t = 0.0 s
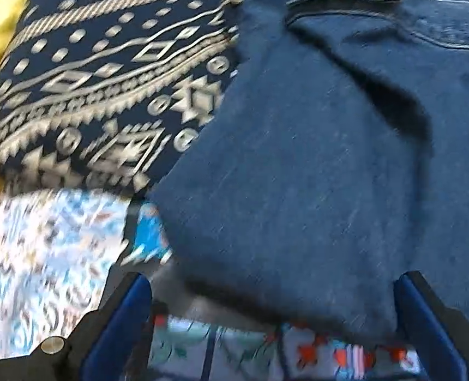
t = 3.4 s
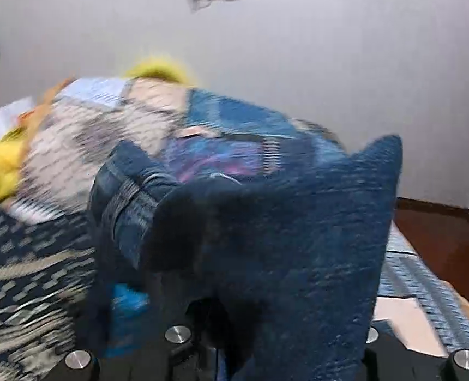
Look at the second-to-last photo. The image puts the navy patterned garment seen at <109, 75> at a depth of 7.3 inches.
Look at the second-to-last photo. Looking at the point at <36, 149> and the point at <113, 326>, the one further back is the point at <36, 149>.
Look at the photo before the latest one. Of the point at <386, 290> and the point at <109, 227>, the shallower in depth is the point at <386, 290>.
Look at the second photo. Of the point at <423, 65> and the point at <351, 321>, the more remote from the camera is the point at <423, 65>.
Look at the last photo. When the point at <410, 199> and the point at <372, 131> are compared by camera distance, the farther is the point at <410, 199>.
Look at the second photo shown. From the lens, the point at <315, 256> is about 2.7 inches away.
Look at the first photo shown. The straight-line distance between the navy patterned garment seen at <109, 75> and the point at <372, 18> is 5.9 inches.
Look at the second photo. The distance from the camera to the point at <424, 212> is 75.1 inches.
